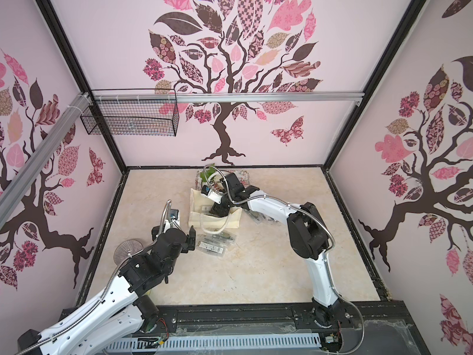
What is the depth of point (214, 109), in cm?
102.0
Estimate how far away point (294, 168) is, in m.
1.234
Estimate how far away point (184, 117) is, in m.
1.040
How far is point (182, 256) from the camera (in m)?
0.907
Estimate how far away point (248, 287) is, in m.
0.827
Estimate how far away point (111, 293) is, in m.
0.472
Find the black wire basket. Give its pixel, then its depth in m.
(109, 115), 0.977 m
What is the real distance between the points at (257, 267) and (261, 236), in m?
0.142
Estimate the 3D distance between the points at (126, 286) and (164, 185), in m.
0.725
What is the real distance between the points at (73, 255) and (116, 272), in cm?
47.3
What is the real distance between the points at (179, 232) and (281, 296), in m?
0.509
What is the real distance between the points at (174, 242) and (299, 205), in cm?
35.1
